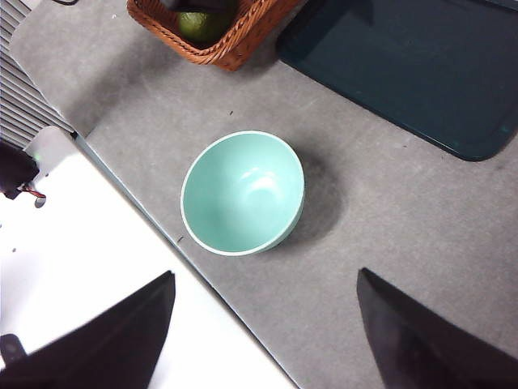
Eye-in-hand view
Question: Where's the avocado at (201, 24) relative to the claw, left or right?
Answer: Left

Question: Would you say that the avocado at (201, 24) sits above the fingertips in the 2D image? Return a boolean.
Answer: True

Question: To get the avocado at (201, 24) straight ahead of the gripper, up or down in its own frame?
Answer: Up

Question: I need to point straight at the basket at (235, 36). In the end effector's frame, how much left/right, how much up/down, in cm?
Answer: Left 3.2 centimeters and up 8.6 centimeters

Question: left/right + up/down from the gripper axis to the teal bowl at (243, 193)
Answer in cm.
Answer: Left 2.4 centimeters and down 6.8 centimeters

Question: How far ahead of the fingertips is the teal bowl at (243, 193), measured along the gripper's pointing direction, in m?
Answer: 0.258 meters

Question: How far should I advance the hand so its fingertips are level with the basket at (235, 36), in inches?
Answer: 12.4 inches

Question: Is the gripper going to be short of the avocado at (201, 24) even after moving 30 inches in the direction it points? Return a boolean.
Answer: False

